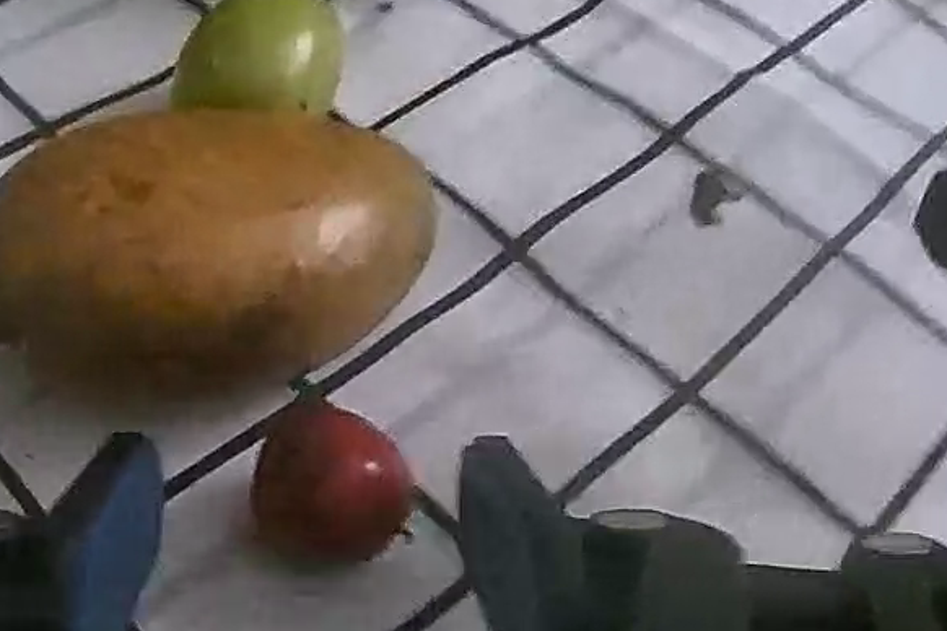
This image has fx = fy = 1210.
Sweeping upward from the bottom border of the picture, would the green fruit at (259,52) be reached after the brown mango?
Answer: yes
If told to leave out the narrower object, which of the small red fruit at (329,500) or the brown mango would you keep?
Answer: the brown mango
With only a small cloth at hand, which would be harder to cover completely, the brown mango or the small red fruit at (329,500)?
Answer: the brown mango
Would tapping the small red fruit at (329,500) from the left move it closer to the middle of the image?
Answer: yes
